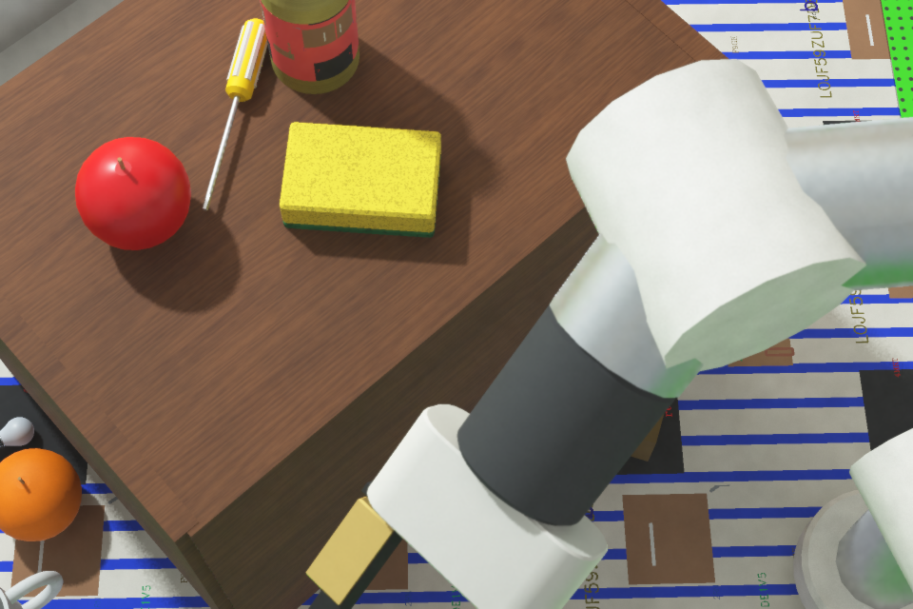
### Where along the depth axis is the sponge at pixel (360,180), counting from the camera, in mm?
853

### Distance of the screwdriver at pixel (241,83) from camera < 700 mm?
No.

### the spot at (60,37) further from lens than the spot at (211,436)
Yes.

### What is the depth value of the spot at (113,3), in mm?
1291

